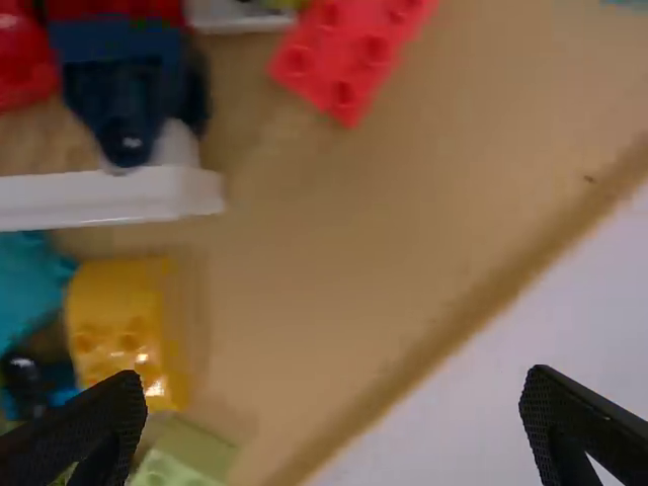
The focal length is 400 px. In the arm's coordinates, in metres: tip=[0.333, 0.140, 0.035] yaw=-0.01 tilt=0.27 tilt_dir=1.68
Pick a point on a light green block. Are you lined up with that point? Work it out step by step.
Light green block: pixel (186, 456)
Going straight down, the gripper lands at: (339, 305)
Error right in the picture ≈ -0.062 m
Error up in the picture ≈ -0.061 m
Picture right, in the arm's axes = (cos(yaw), sin(yaw)) = (cos(-0.01), sin(-0.01)) = (1.000, -0.010)
Picture up, in the arm's axes = (-sin(yaw), cos(yaw)) = (0.010, 1.000)
Move = error right * picture right + error up * picture up = -0.062 * (1.000, -0.010) + (-0.061) * (0.010, 1.000) = (-0.063, -0.060) m
Target = tip + move = (0.333, 0.140) + (-0.063, -0.060) = (0.270, 0.080) m
Length of the move = sqrt((-0.063)^2 + (-0.060)^2) = 0.087 m
Lined up (within 0.02 m)? 0.087 >= 0.02, so no
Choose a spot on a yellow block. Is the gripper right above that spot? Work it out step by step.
Yellow block: pixel (115, 320)
Going straight down, the gripper lands at: (339, 305)
Error right in the picture ≈ -0.078 m
Error up in the picture ≈ 0.001 m
Picture right, in the arm's axes = (cos(yaw), sin(yaw)) = (cos(-0.01), sin(-0.01)) = (1.000, -0.010)
Picture up, in the arm's axes = (-sin(yaw), cos(yaw)) = (0.010, 1.000)
Move = error right * picture right + error up * picture up = -0.078 * (1.000, -0.010) + 0.001 * (0.010, 1.000) = (-0.078, 0.002) m
Target = tip + move = (0.333, 0.140) + (-0.078, 0.002) = (0.255, 0.142) m
Length of the move = sqrt((-0.078)^2 + 0.002^2) = 0.078 m
Lined up (within 0.02 m)? 0.078 >= 0.02, so no
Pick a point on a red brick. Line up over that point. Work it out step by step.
Red brick: pixel (345, 51)
Going straight down, the gripper lands at: (339, 305)
Error right in the picture ≈ 0.002 m
Error up in the picture ≈ 0.088 m
Picture right, in the arm's axes = (cos(yaw), sin(yaw)) = (cos(-0.01), sin(-0.01)) = (1.000, -0.010)
Picture up, in the arm's axes = (-sin(yaw), cos(yaw)) = (0.010, 1.000)
Move = error right * picture right + error up * picture up = 0.002 * (1.000, -0.010) + 0.088 * (0.010, 1.000) = (0.003, 0.088) m
Target = tip + move = (0.333, 0.140) + (0.003, 0.088) = (0.336, 0.228) m
Length of the move = sqrt(0.003^2 + 0.088^2) = 0.088 m
Lined up to begin with (within 0.02 m)? 0.088 >= 0.02, so no
